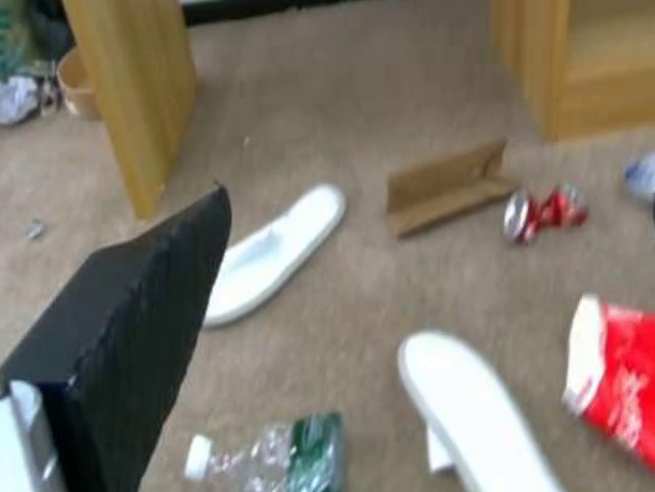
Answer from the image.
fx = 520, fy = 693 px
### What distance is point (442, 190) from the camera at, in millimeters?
761 millimeters

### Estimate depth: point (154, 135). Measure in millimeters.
928 millimeters

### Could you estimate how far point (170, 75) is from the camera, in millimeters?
1032 millimeters

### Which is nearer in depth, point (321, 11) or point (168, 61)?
point (168, 61)

